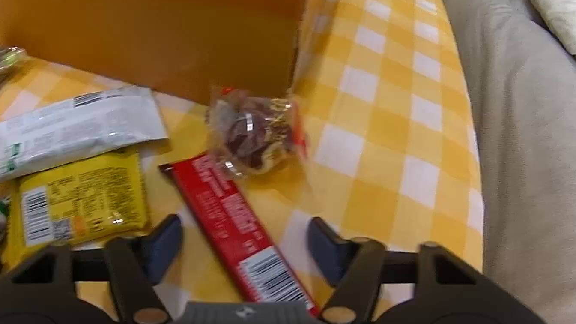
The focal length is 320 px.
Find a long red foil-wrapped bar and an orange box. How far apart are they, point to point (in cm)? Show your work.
Long red foil-wrapped bar: pixel (240, 230), depth ≈ 14.8 cm
Orange box: pixel (148, 5), depth ≈ 15.4 cm
Difference across the image ≈ 12.5 cm
Depth difference = 15.4 - 14.8 = 0.6 cm
Total distance = √(difference across the image² + depth difference²) = √(12.5² + 0.6²) = 12.5 cm
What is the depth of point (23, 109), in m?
0.20
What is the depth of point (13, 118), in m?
0.18
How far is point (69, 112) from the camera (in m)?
0.18
